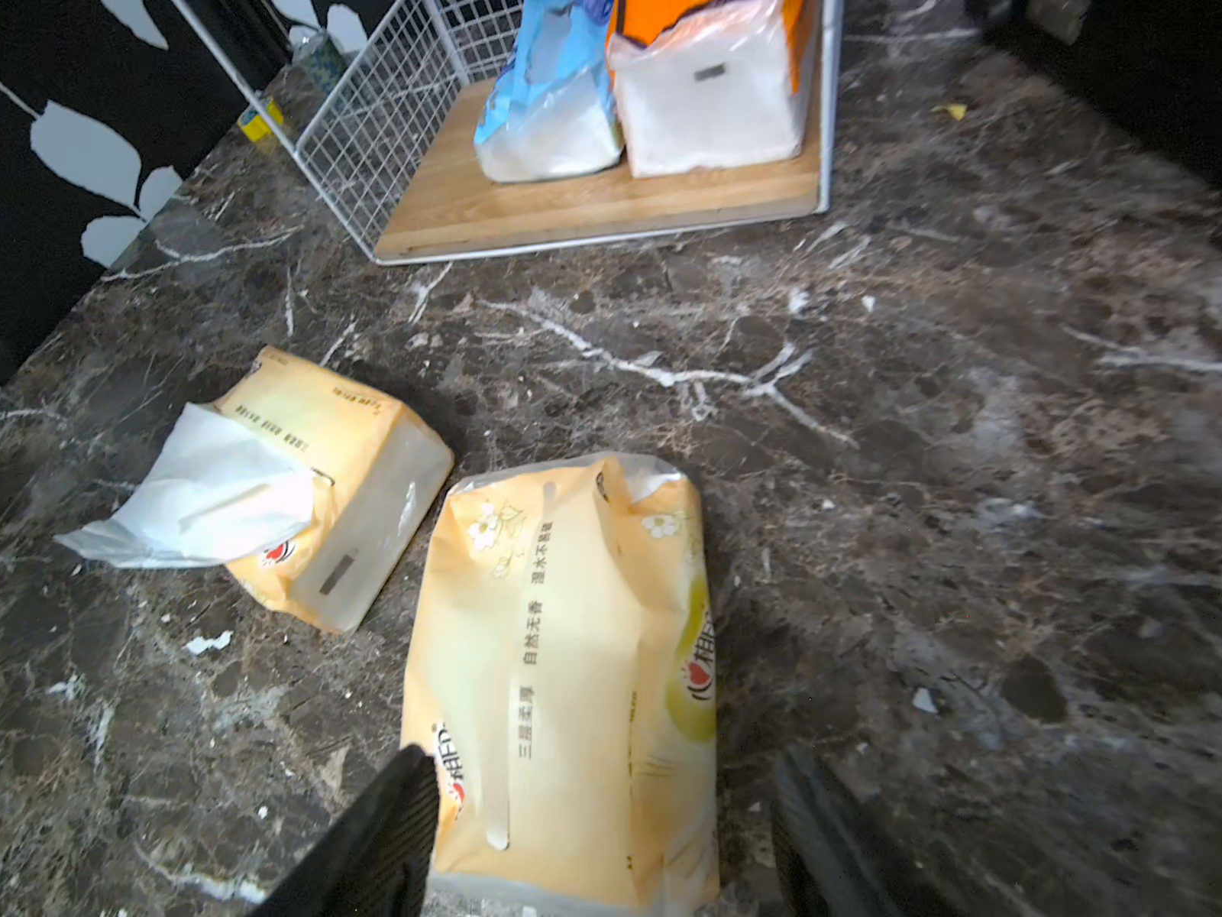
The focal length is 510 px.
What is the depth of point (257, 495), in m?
0.215
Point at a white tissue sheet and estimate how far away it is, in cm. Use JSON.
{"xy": [224, 494], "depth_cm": 21.8}
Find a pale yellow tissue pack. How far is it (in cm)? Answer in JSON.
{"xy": [560, 666], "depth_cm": 13.9}
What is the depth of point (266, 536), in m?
0.210
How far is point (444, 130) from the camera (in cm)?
40.7
